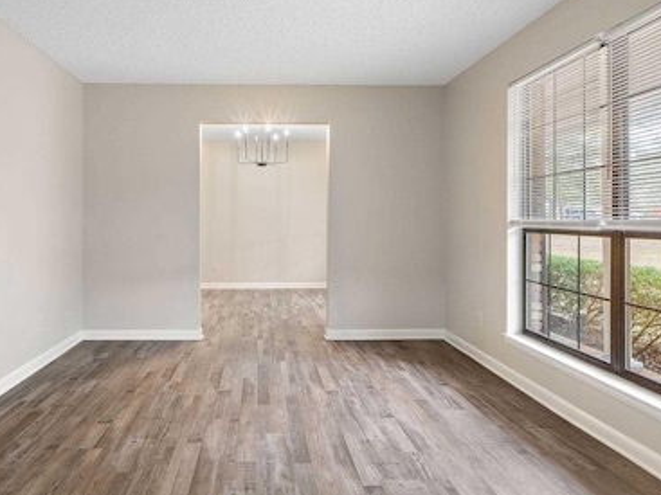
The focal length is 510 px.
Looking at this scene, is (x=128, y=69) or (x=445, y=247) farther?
(x=445, y=247)

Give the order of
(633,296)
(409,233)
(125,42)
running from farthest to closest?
(409,233) → (125,42) → (633,296)

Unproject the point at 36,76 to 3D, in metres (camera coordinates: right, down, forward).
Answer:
(-2.47, -1.43, 3.87)

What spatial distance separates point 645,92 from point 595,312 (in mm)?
1391

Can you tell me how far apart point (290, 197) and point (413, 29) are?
5.79 m

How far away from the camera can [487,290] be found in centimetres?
466

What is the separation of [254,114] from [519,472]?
3935 mm

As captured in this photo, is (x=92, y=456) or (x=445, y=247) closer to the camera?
(x=92, y=456)

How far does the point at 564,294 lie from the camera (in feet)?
12.6

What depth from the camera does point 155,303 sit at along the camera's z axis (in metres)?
5.23

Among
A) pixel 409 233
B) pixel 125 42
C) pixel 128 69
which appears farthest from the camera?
pixel 409 233

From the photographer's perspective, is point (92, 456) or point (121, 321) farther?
point (121, 321)

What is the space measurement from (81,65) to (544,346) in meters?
4.52

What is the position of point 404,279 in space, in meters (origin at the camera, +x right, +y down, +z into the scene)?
(0.75, 0.33, 5.59)

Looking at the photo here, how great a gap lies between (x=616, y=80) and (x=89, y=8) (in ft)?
10.8

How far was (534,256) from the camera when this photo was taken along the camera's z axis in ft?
13.8

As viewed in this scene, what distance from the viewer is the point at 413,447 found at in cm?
295

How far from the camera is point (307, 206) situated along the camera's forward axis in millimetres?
9447

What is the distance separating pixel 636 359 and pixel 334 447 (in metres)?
1.79

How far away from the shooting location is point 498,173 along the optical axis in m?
4.38

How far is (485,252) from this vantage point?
4.67 meters

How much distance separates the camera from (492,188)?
14.7ft

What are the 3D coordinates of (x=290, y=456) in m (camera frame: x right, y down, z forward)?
(-0.23, 1.10, 2.76)
